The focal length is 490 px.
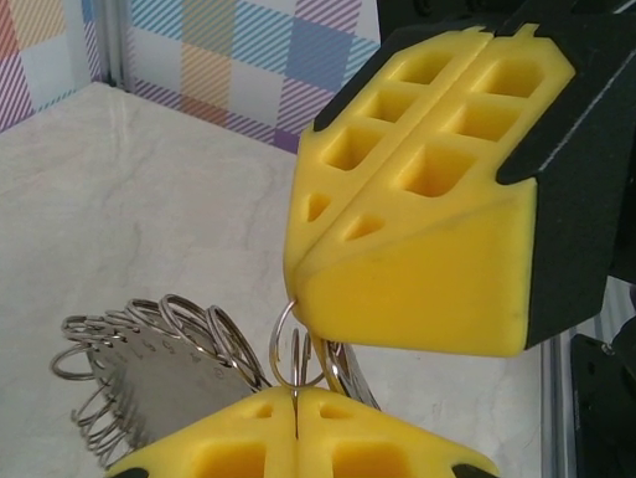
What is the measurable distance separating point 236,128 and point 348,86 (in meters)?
0.73

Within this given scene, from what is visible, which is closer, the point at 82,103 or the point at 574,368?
the point at 574,368

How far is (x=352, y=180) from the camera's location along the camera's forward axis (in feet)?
0.28

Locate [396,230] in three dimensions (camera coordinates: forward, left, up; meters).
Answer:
(0.075, -0.012, 0.001)

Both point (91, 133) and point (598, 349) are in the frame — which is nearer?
point (598, 349)

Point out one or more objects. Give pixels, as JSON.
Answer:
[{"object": "flat metal plate", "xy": [154, 386]}]

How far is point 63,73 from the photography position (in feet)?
2.31

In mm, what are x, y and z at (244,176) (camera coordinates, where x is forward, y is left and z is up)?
(643, 98, 82)

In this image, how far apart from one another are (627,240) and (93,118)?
0.70m

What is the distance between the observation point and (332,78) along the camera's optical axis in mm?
697

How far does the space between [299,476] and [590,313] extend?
0.07 meters

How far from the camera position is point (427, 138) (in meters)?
0.08

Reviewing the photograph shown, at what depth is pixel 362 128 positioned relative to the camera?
93mm

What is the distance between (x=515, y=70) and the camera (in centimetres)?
8.7

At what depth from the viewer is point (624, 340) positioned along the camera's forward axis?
0.41 metres

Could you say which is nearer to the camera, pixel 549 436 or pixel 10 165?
pixel 549 436

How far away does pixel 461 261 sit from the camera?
7.5 centimetres

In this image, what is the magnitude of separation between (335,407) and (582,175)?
5.4 cm
